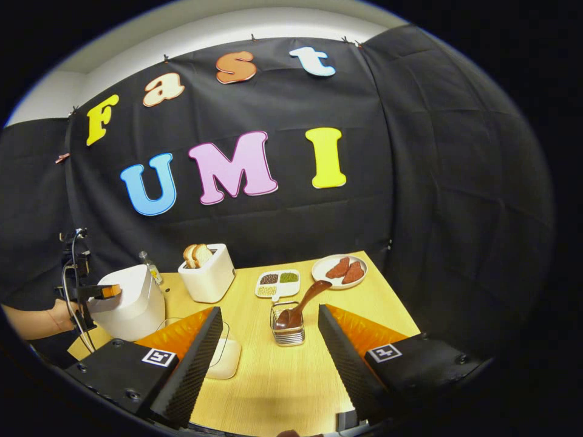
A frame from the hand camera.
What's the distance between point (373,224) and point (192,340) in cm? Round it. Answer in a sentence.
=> As the crow flies, point (373,224) to point (192,340) is 102 centimetres.
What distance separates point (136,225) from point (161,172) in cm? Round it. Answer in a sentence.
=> The estimated distance from point (161,172) to point (136,225) is 34 centimetres.
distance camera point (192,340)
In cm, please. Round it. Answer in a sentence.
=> The estimated depth of point (192,340) from the camera is 8 centimetres.
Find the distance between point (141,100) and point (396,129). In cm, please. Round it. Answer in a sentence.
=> From point (141,100) to point (396,129) it is 133 centimetres.
